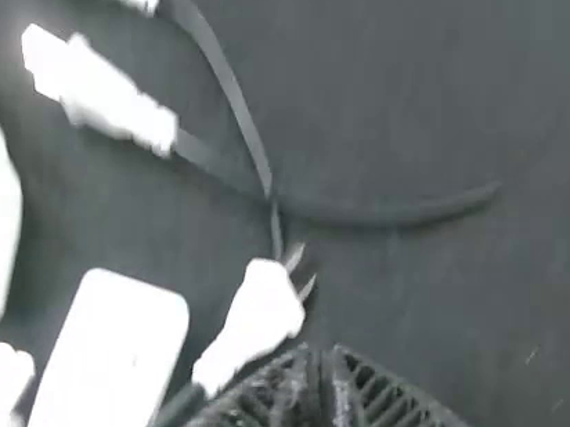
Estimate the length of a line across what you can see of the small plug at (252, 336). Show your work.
Real size: about 5.4 cm
Opposite edges: (226, 385), (301, 247)
Apparent size = sqrt((301 - 226)^2 + (385 - 247)^2) = 157 px
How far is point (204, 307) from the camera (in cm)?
20.4
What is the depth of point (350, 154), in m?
0.238
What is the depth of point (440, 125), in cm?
25.3
